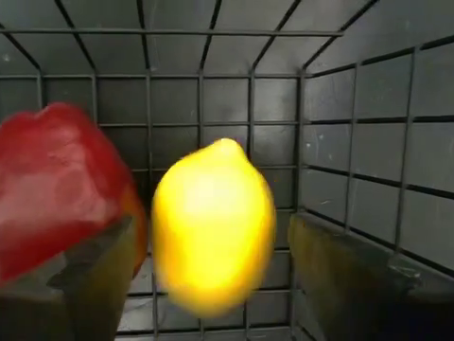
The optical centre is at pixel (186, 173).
Identify the lemon and give its position relative to the camera as x, y, z in cm, using the axes x right, y down, z forward. Answer: (0.9, 1.9, 10.8)
